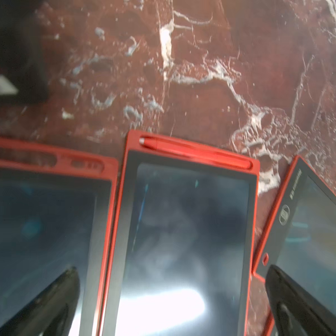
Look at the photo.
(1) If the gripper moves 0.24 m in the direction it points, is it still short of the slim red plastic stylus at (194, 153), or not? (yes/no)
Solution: no
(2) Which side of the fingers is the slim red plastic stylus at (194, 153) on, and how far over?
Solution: 0.8 in to the right
